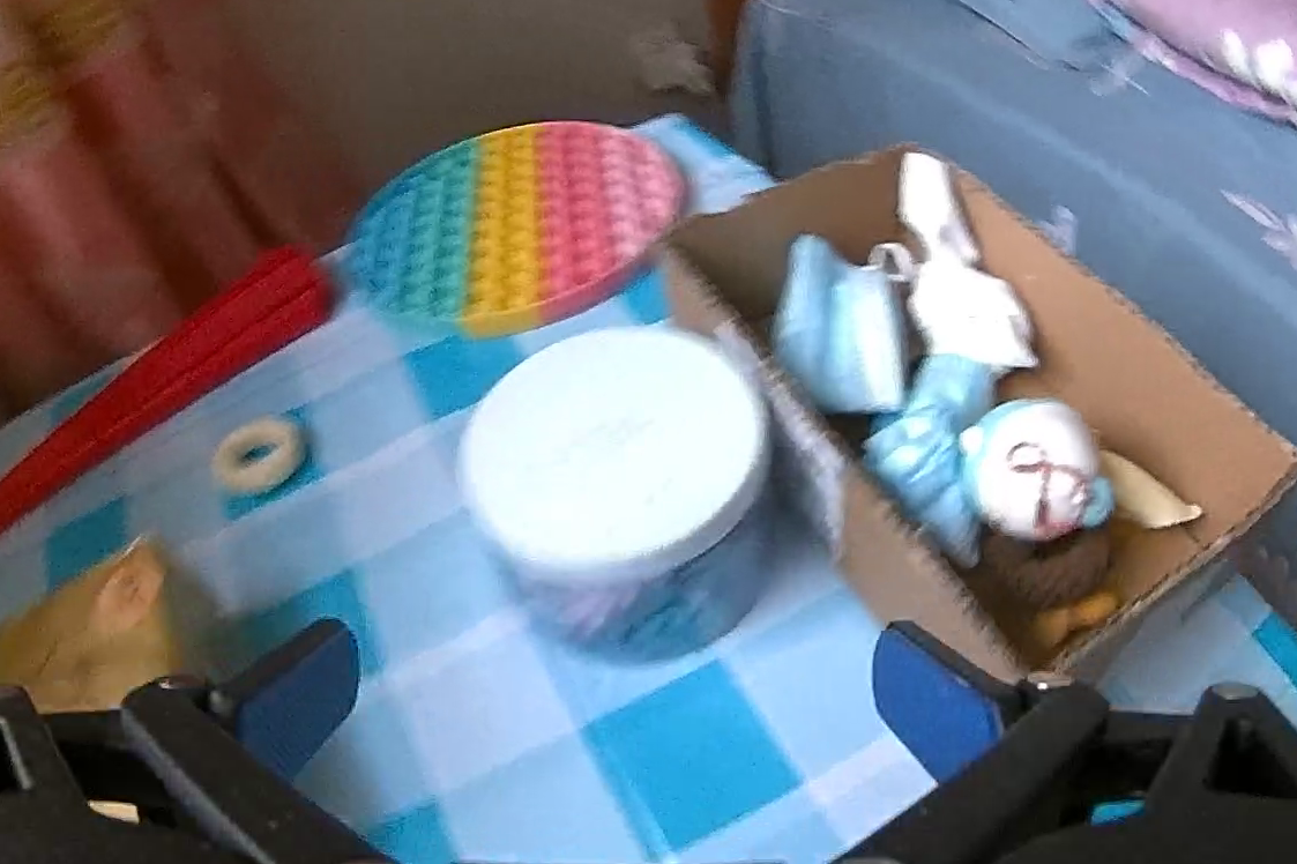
To centre the white tissue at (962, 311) in the next shot, should the wrist yaw left or right?
Answer: right
Should the camera swing right or left to bring the white tissue toward the centre of the view?
Answer: right
